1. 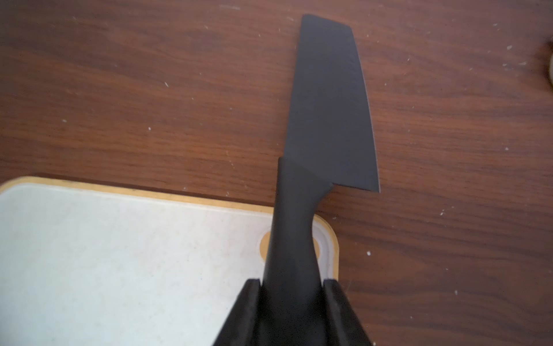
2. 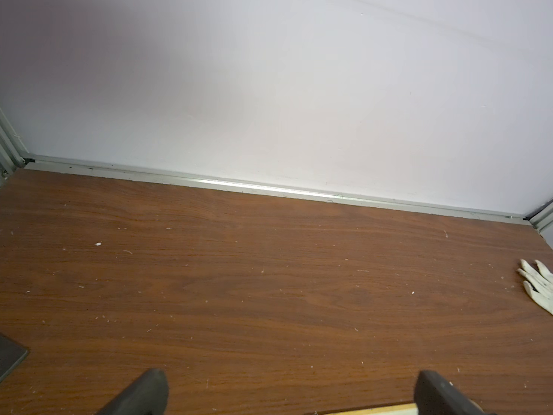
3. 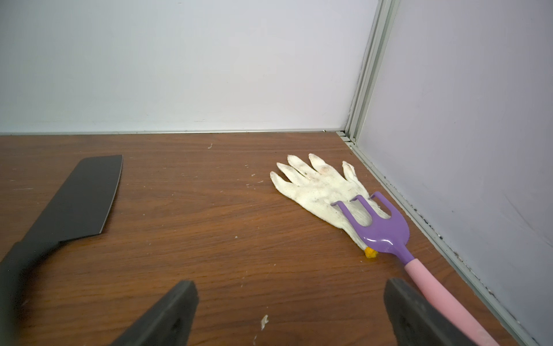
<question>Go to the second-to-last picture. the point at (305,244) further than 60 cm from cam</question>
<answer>No</answer>
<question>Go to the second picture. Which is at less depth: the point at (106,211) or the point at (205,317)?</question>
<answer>The point at (205,317)</answer>
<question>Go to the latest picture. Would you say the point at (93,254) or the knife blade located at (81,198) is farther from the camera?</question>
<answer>The knife blade located at (81,198)</answer>
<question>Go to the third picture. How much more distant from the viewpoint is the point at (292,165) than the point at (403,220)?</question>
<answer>11.0 cm</answer>
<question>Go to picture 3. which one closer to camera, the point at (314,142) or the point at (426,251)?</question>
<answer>The point at (426,251)</answer>
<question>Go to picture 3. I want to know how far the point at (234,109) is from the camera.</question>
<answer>44.4 cm</answer>
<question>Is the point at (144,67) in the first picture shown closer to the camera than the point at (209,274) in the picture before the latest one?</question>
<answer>Yes</answer>
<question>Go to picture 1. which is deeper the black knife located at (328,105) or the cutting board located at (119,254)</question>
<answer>The black knife</answer>
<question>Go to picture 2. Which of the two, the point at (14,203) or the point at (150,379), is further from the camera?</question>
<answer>The point at (14,203)</answer>
